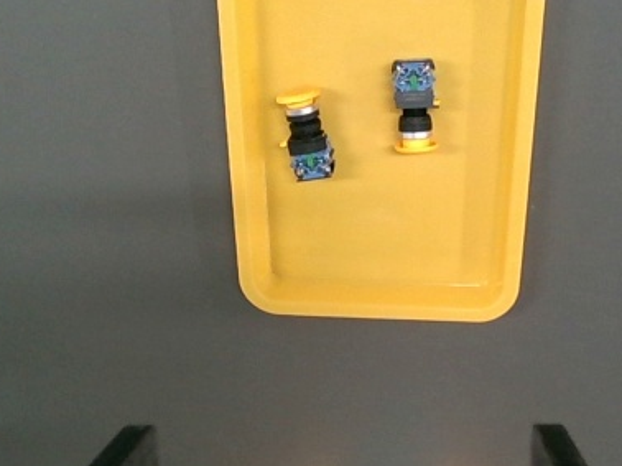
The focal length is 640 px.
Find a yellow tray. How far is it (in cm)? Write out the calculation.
Position in the image: (405, 236)
Endpoints: (228, 130), (532, 133)
Size in the image = sqrt((532 - 228)^2 + (133 - 130)^2) = 304 px
Actual size: about 26.4 cm
Depth = focal length * actual size / size in the image = 640 * 26.4 / 304 = 55.6 cm
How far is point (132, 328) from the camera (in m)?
0.67
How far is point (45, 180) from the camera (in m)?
0.62
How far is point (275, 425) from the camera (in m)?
0.70
